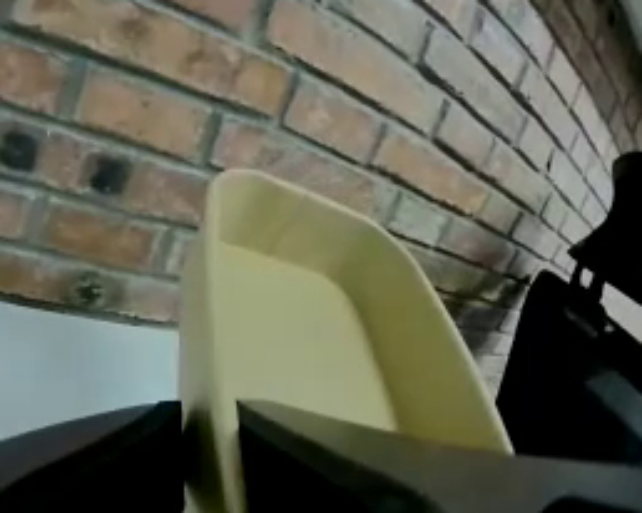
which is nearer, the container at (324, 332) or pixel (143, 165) the container at (324, 332)
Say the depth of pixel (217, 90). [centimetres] 28.2 centimetres
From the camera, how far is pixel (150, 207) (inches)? 11.9 inches
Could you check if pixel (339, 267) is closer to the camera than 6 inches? no
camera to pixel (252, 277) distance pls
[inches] 6.5 inches
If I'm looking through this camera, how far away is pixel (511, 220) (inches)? 24.8 inches
